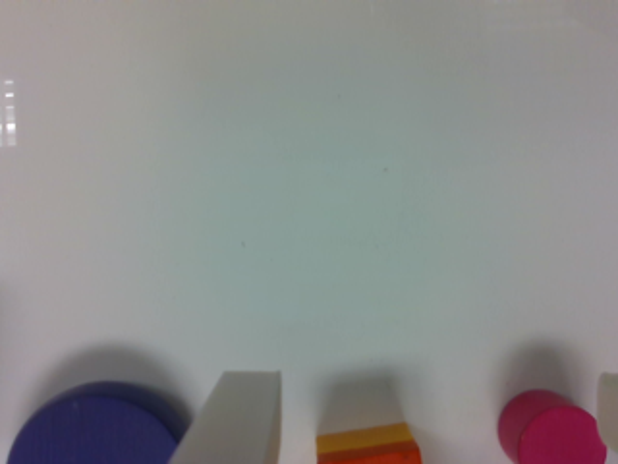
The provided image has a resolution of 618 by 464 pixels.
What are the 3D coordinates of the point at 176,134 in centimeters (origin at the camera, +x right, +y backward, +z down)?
(-5.7, -25.3, -4.1)

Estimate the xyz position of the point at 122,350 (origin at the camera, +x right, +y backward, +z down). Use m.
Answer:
(-0.080, -0.253, 0.051)

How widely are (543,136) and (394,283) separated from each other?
0.289 ft

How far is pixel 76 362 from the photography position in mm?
253

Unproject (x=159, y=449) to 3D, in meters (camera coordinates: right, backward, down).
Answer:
(-0.059, -0.235, 0.086)

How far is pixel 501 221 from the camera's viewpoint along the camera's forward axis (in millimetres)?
252

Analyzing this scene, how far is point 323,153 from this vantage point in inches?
9.94

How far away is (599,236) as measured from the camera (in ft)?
0.83

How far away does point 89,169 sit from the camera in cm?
25.3

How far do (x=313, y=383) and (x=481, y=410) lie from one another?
72 millimetres

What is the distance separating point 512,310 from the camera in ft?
0.83

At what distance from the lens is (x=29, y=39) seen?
0.830ft

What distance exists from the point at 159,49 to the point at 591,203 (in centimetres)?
19.4

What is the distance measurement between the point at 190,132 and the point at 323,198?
0.06m

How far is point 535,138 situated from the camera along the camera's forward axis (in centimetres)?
25.2

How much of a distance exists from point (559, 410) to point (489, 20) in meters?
0.16

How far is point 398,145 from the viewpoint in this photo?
0.828 feet

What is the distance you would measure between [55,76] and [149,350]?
0.12 meters
